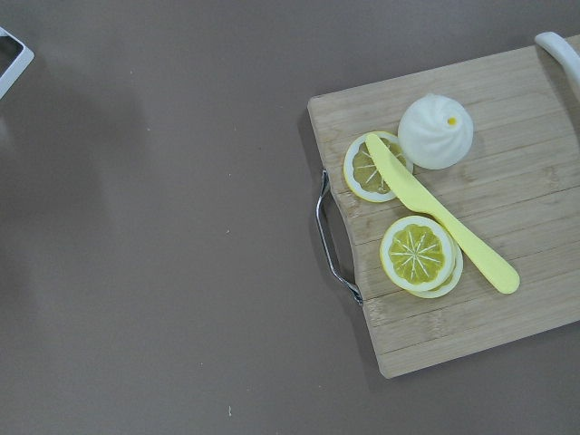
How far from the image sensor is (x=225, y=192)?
1.179 feet

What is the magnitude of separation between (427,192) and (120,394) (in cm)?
29.8

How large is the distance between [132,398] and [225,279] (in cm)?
12.0

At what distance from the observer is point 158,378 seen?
1.124 ft

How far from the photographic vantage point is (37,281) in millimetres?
344

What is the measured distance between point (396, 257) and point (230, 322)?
0.145m

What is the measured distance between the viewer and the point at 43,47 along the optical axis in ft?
1.186

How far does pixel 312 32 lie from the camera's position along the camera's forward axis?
0.377 meters

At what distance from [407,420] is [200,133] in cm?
29.9

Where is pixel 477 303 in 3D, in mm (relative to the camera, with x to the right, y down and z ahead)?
(154, 69, 348)

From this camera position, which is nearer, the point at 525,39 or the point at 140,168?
the point at 140,168

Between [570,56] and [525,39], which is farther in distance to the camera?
[525,39]

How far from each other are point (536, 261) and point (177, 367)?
31.2cm

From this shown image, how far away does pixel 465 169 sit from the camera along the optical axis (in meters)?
0.359

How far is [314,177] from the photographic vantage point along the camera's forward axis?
14.39 inches

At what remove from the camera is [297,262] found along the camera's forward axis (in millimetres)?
358

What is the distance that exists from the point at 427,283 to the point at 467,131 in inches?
4.78

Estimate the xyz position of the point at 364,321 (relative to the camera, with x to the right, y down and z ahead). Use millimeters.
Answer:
(63, 86, 356)

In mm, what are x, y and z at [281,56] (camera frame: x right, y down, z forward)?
(-8, -145, 373)

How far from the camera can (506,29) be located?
38.9 centimetres
